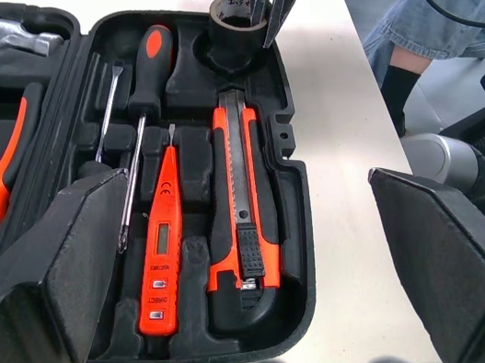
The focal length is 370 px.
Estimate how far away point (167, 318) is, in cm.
16.0
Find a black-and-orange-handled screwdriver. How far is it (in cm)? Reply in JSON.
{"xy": [158, 318], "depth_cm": 16.0}
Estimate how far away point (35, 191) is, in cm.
18.6
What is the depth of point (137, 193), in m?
0.202
